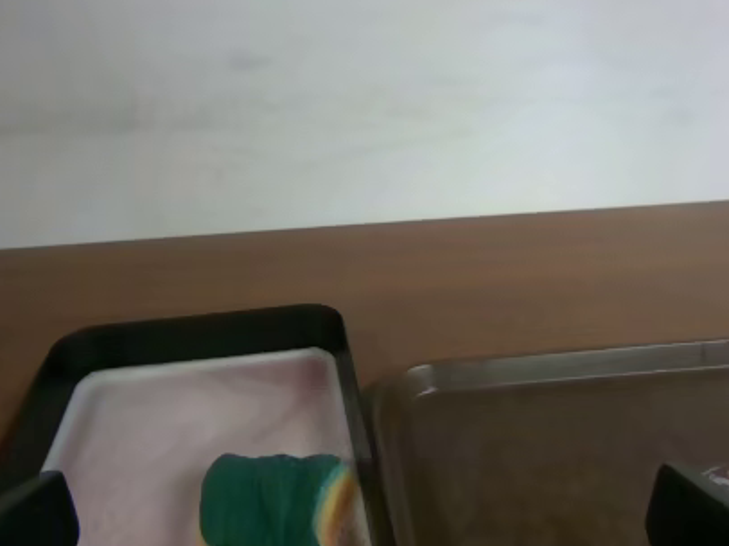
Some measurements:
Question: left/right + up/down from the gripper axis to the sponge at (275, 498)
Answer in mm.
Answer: left 41, then down 127

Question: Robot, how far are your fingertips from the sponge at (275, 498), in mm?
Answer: 184

